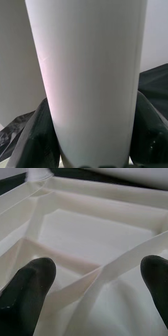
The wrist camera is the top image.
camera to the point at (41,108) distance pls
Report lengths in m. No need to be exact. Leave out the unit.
0.07

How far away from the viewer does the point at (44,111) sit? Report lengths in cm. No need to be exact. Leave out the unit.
7

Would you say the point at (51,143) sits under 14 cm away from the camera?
Yes.

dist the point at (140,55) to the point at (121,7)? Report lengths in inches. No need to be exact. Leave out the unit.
1

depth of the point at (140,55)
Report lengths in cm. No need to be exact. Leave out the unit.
6

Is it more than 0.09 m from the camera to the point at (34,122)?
No.

